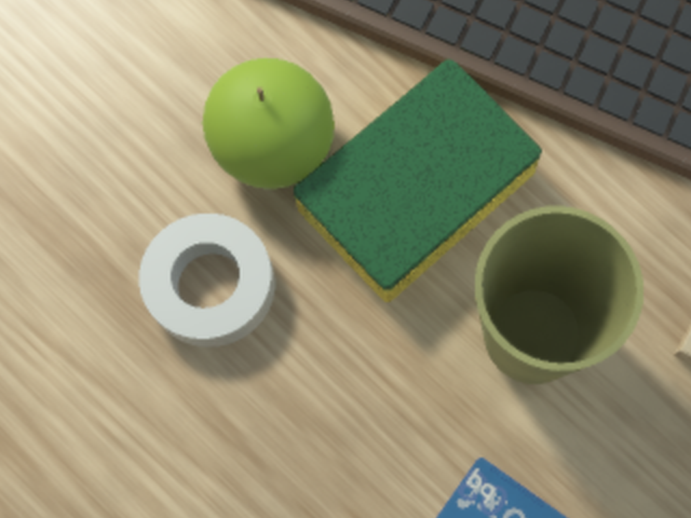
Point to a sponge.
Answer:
(417, 180)

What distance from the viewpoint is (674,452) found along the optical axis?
0.524m

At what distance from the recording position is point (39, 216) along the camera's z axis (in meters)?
0.572

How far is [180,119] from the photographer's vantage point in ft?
1.912

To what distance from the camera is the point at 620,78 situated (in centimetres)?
56.1

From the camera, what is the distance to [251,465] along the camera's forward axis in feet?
1.748

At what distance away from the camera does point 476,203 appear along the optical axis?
20.97 inches

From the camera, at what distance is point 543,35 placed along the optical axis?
573mm
